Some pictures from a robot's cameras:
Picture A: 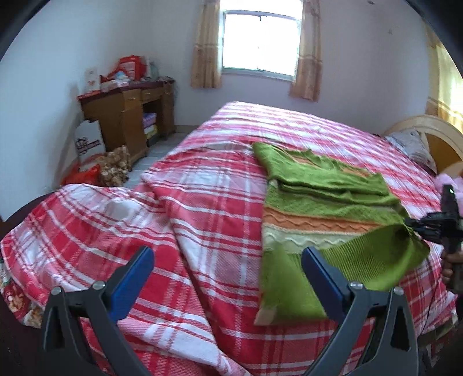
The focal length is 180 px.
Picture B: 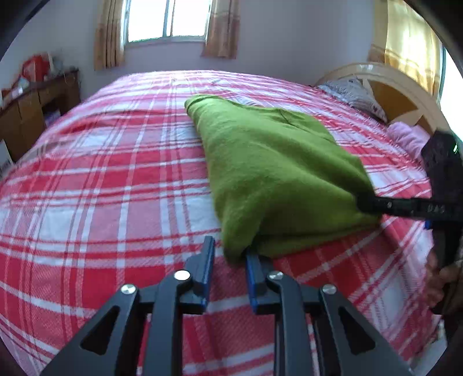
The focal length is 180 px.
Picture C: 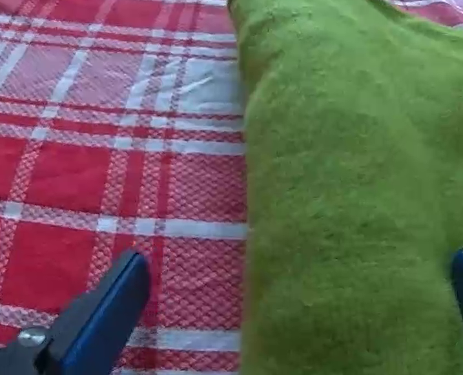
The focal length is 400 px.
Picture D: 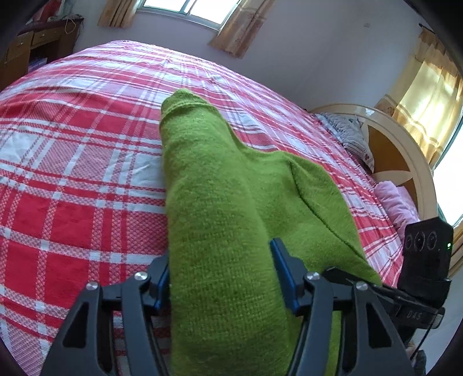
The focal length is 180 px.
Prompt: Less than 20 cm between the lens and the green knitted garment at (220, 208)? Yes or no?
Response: Yes.

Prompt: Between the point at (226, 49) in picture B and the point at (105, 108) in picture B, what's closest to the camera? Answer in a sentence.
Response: Between the point at (226, 49) in picture B and the point at (105, 108) in picture B, the lens is nearest to the point at (105, 108) in picture B.

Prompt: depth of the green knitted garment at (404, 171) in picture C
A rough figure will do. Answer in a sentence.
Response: Seen from the camera, the green knitted garment at (404, 171) in picture C lies at a depth of 10 cm.

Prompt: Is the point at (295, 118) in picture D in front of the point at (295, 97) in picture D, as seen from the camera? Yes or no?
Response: Yes.

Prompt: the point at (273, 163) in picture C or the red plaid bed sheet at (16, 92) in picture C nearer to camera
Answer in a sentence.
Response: Weighing the point at (273, 163) in picture C against the red plaid bed sheet at (16, 92) in picture C for camera distance, the nearer is the point at (273, 163) in picture C.

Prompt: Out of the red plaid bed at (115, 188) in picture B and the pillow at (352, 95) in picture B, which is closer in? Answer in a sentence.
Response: When the red plaid bed at (115, 188) in picture B and the pillow at (352, 95) in picture B are compared by distance to the camera, the closer is the red plaid bed.

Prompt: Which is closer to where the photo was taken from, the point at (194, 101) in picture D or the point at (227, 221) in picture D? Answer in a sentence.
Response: Depth-wise, of the point at (194, 101) in picture D and the point at (227, 221) in picture D, the nearer is the point at (227, 221) in picture D.

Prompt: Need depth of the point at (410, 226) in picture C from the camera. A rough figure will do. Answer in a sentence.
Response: The distance from the camera to the point at (410, 226) in picture C is 9 cm.

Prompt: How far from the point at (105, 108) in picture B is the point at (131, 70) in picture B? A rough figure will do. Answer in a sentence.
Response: The point at (131, 70) in picture B and the point at (105, 108) in picture B are 175 cm apart.

